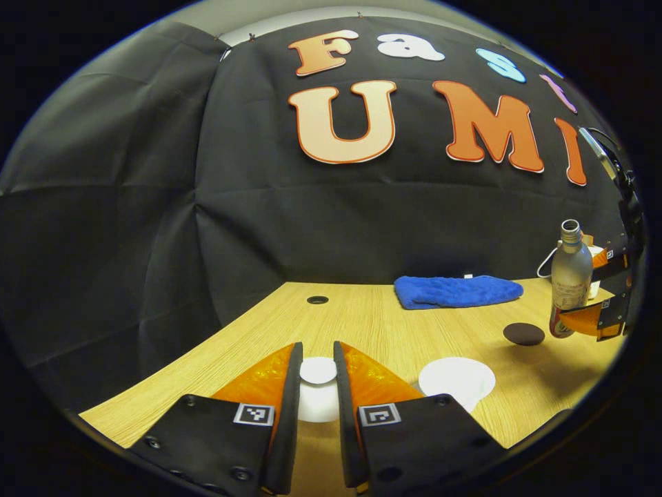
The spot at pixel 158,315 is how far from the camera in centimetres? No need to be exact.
42cm.

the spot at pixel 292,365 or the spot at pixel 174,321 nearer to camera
The spot at pixel 292,365.

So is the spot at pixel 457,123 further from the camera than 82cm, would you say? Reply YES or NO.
NO.

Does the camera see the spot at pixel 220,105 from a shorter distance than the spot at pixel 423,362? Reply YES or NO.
NO.

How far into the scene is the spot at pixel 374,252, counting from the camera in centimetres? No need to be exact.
64cm.

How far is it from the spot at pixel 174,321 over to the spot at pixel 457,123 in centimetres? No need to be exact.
102cm.

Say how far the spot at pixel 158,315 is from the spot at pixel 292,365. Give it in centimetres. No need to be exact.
54cm.

